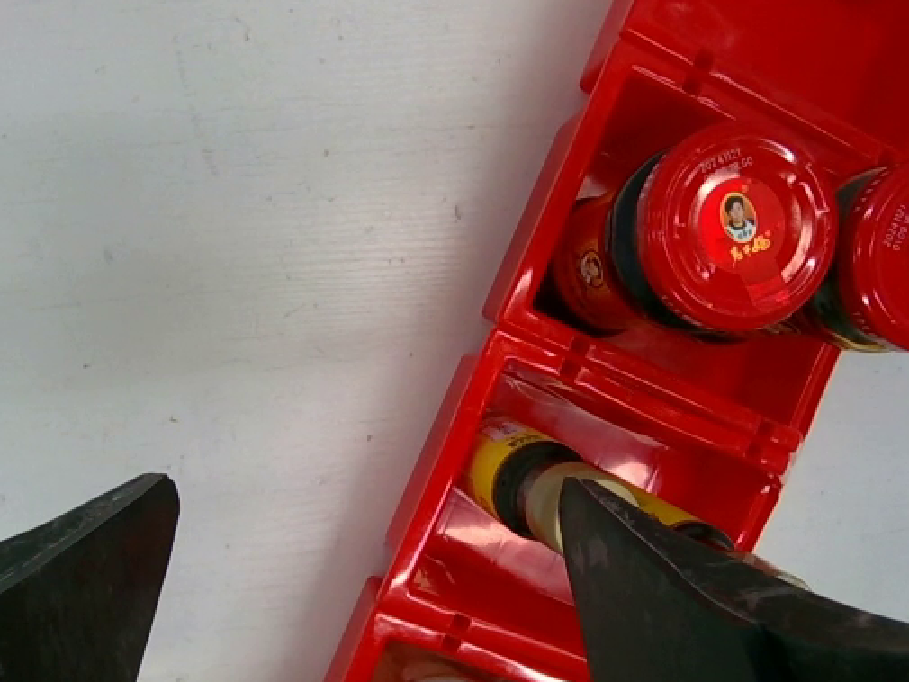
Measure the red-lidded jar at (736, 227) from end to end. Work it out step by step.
Real size ≈ 9.9 cm
Edges: (583, 321), (820, 177)
Size in pixels = √((820 - 583)² + (321 - 177)²) = 277 px
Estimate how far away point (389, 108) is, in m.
0.337
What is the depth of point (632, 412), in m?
0.285
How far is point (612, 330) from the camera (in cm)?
30.5
